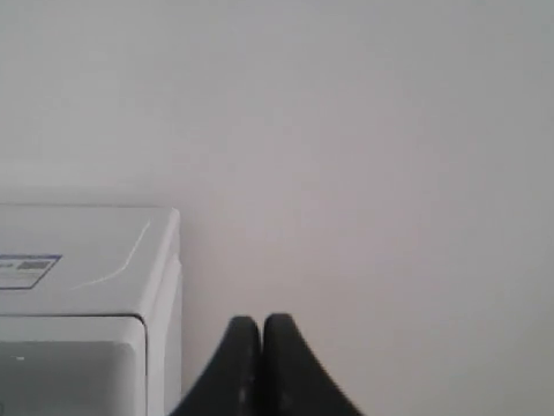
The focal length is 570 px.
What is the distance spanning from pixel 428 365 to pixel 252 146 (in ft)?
1.003

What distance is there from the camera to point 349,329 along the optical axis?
60.0 centimetres

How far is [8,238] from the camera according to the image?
15.60 inches

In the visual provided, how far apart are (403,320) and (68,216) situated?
1.152 ft

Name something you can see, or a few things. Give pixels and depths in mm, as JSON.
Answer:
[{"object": "plain wall", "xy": [381, 124], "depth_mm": 546}]

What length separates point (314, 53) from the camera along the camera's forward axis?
0.523 metres

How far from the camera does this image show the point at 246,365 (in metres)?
0.094

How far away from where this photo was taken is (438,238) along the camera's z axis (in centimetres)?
58.4

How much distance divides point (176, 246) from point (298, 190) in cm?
14.2

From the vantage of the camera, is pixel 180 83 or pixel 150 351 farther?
pixel 180 83

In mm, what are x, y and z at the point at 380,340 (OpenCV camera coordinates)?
(109, 140, 607)

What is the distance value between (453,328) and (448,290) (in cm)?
4.4

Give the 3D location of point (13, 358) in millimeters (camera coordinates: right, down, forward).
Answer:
(-111, 63, 239)

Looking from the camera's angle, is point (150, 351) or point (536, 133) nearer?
point (150, 351)

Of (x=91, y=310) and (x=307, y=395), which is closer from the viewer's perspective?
(x=307, y=395)

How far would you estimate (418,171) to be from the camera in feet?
1.847

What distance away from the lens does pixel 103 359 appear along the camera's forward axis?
0.243 metres

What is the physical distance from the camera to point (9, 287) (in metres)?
0.297
